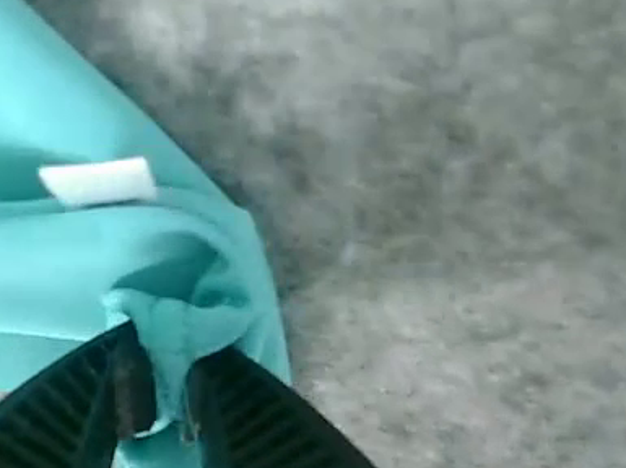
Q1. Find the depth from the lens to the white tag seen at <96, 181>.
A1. Approx. 12 centimeters

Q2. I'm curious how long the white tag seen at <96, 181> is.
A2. Approx. 2 centimeters

